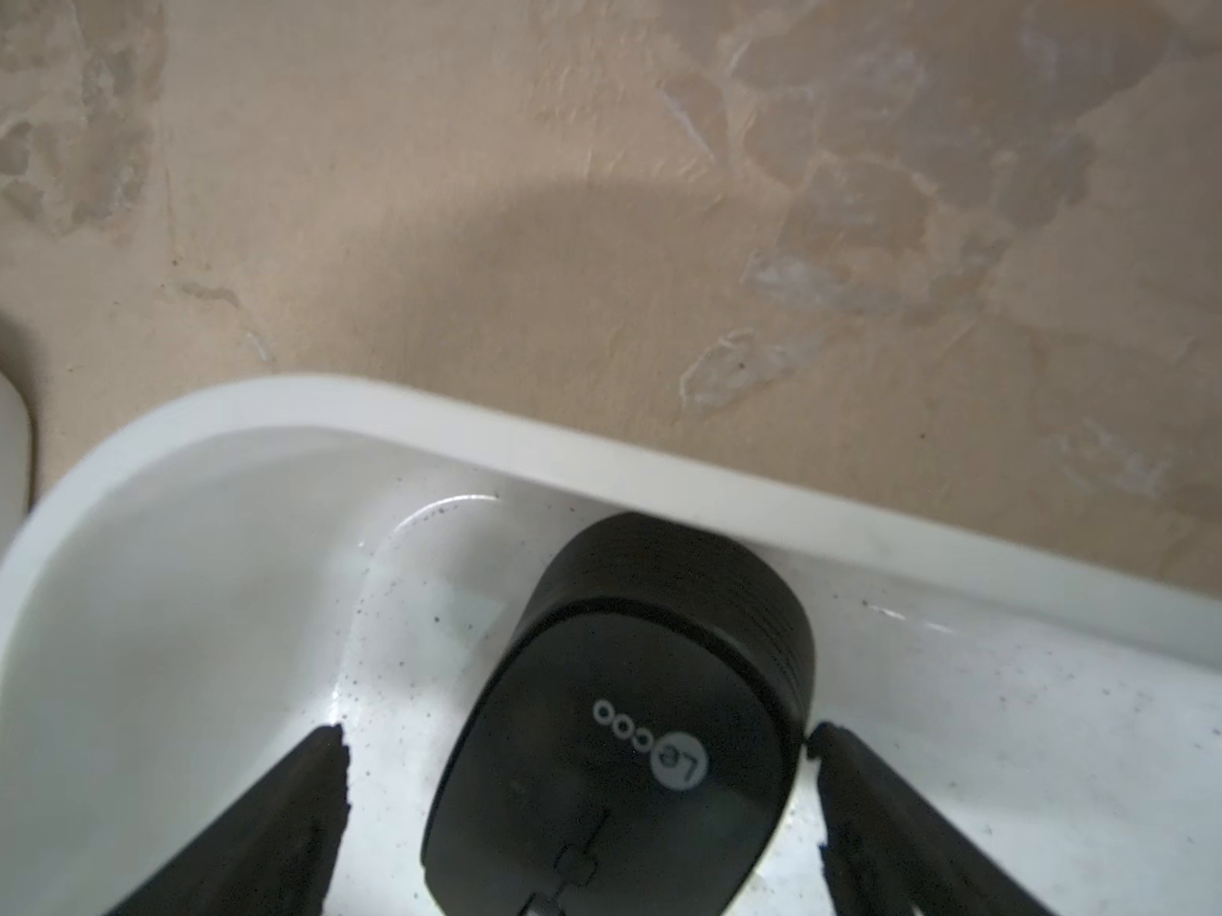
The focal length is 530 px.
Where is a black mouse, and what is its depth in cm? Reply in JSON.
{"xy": [623, 762], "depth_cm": 8.8}
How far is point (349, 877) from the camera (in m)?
0.136
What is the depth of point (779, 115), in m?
0.116
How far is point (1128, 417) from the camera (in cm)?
10.8
